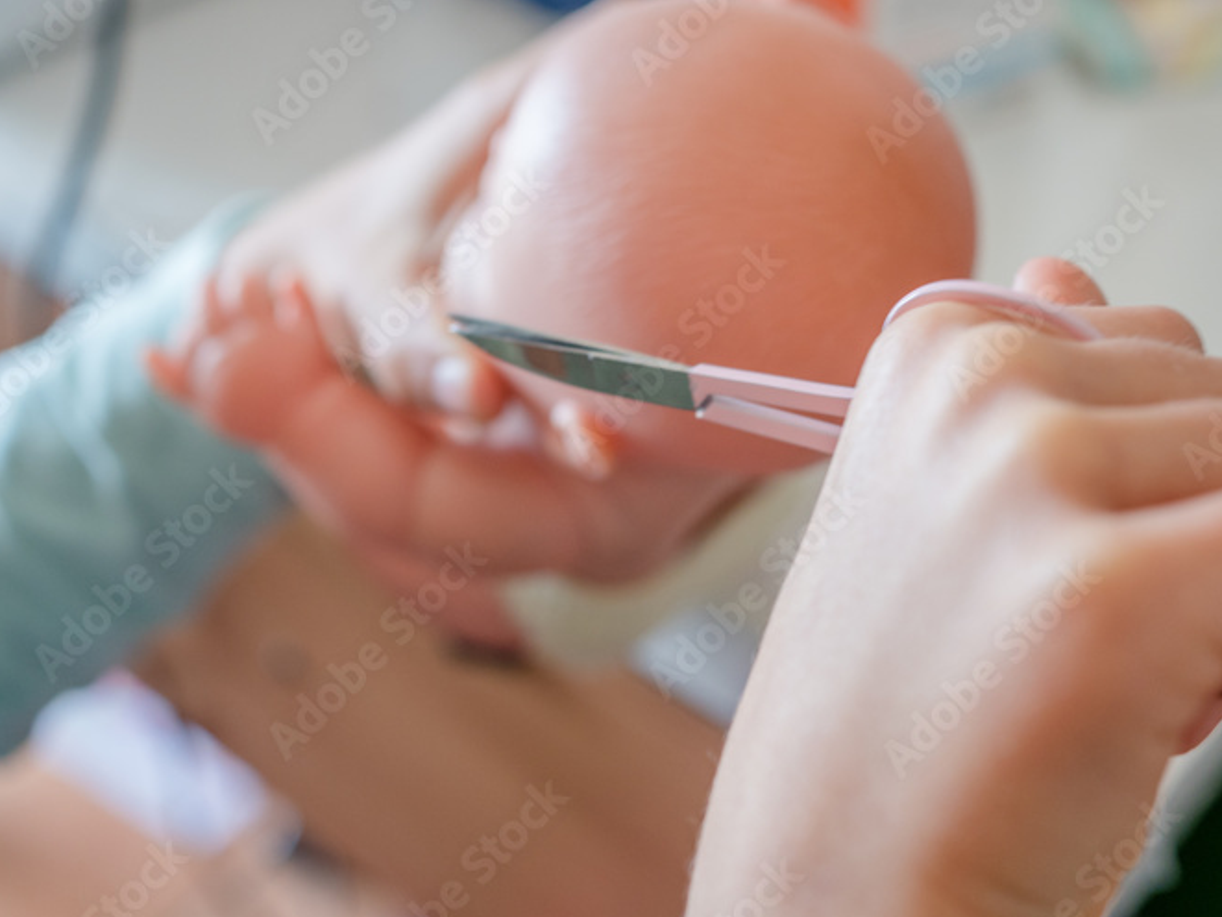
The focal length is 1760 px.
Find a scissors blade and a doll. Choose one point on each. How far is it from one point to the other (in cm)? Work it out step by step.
Scissors blade: pixel (583, 363), depth ≈ 33.0 cm
Doll: pixel (616, 252), depth ≈ 33.1 cm
Offset in the image plane ≈ 2.2 cm
Depth offset = 33.1 − 33.0 = 0.1 cm
Straight-line distance = √(offset in the image plane² + depth offset²) = √(2.2² + 0.1²) = 2.2 cm
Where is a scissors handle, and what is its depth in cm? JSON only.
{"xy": [999, 305], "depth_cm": 28.4}
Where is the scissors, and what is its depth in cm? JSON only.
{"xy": [738, 385], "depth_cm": 30.8}
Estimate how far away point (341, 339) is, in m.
0.41
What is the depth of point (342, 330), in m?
0.41
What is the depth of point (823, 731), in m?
0.27
